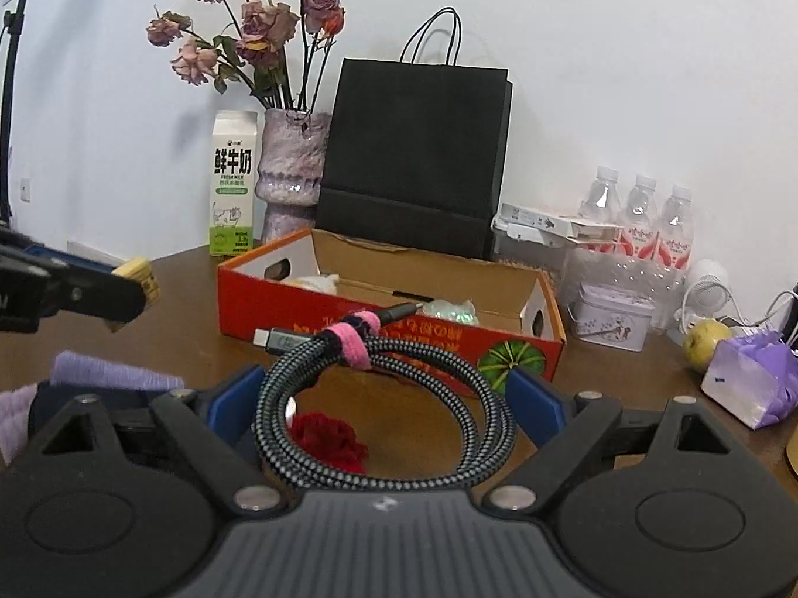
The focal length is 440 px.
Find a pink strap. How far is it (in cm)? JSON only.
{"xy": [355, 351], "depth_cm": 15.2}
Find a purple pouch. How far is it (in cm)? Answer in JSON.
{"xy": [738, 382], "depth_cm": 34.3}
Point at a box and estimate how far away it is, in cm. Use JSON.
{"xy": [234, 126], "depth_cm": 62.2}
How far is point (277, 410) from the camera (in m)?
0.12
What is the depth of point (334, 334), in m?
0.15
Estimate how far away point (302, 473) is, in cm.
10.2
